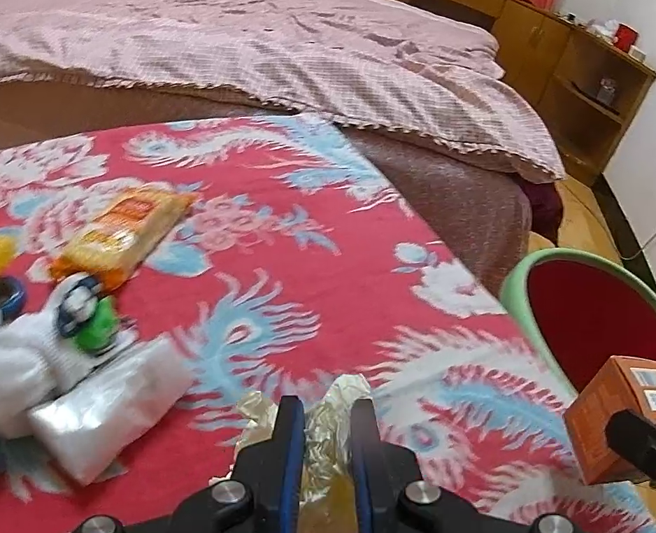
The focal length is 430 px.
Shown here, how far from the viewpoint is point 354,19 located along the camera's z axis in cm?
123.7

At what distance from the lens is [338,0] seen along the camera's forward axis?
59.04 inches

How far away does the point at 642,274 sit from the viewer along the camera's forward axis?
4.629 ft

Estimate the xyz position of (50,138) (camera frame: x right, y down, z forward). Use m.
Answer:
(-0.622, -0.301, 0.792)

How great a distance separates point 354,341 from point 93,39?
3.023ft

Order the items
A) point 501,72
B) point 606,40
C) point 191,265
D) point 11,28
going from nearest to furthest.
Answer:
point 191,265, point 11,28, point 501,72, point 606,40

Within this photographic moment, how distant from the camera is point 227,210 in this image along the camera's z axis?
293 mm

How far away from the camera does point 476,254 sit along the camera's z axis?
0.72 metres

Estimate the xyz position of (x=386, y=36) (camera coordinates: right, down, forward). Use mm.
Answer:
(164, -665, 1104)

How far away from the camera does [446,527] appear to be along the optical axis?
0.06 metres

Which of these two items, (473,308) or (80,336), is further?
(473,308)

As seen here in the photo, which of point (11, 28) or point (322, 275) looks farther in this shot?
point (11, 28)

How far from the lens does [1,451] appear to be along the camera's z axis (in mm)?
137

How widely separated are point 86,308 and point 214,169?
19.6 cm

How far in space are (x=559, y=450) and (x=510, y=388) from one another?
4.8 cm

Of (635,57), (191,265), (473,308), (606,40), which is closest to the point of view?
(191,265)

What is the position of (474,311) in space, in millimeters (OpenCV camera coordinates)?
(97, 29, 272)

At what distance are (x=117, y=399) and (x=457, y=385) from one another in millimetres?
172

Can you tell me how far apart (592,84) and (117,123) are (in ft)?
8.12

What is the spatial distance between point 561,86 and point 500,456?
8.566ft

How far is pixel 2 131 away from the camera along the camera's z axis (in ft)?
2.68

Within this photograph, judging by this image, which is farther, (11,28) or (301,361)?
(11,28)

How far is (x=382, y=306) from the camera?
0.843ft
